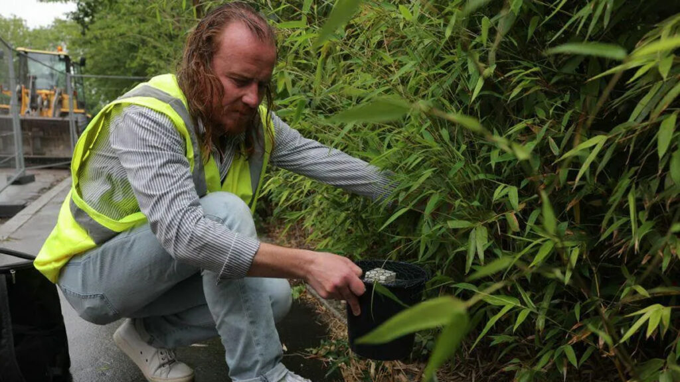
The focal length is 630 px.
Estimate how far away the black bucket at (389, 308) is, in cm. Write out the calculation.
Edges: (387, 260), (387, 360)
Physical size ≈ 33.0 cm
Size in pixels = 360 - 260 = 100 px
Depth = focal length * physical size / size in pixels = 630 * 33.0 / 100 = 207.9 cm
